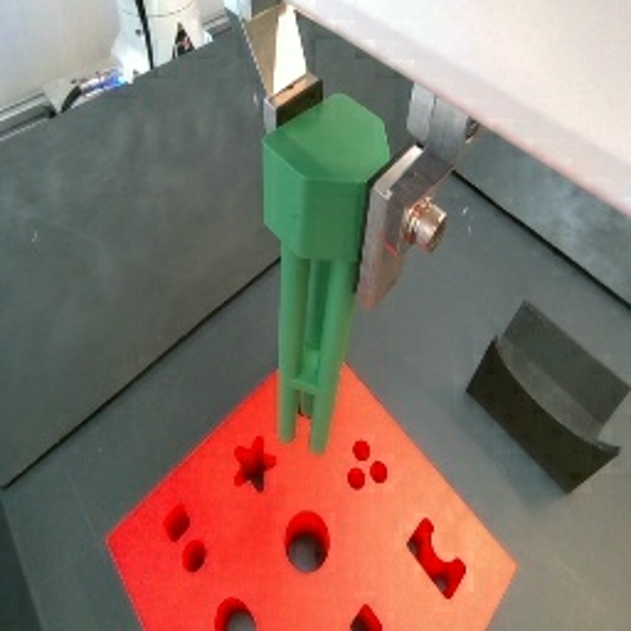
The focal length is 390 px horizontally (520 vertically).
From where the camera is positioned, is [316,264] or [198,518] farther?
[198,518]

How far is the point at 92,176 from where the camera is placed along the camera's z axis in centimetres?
38.7

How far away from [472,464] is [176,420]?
306mm

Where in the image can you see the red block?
(198, 531)

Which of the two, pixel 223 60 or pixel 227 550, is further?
pixel 223 60

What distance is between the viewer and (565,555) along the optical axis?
35.0 centimetres

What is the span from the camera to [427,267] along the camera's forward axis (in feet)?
1.68

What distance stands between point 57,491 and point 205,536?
0.559ft

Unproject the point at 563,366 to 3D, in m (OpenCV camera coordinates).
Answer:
(0.281, 0.040, 0.422)

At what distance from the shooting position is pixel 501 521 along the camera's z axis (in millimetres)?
364

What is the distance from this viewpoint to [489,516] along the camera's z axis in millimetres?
365

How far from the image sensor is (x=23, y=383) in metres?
0.36

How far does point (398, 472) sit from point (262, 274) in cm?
25.7

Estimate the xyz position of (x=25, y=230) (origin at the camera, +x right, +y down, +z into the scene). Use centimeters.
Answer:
(-26.7, -6.2, 36.1)

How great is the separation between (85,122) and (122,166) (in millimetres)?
44

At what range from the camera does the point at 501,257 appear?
52.4 centimetres

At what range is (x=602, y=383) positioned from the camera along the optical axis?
0.40 m

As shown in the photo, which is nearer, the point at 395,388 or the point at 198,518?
the point at 198,518
